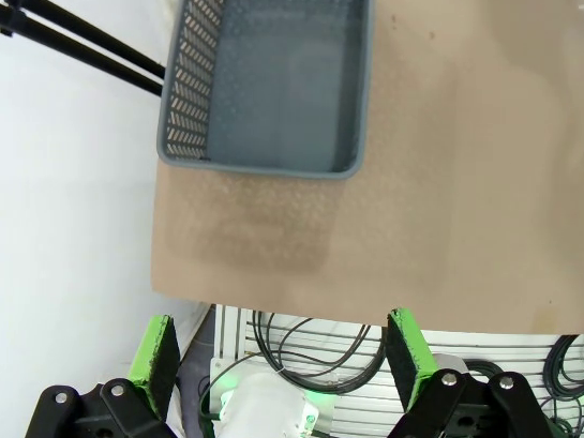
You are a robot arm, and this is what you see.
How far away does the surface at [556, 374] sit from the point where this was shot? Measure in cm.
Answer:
60.2cm
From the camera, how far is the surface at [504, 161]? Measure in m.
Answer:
0.470m
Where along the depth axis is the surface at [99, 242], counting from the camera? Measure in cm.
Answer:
79.8cm
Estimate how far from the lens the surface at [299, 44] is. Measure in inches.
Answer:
19.6in
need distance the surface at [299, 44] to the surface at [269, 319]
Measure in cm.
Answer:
44.9cm
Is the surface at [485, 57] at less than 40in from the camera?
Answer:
yes
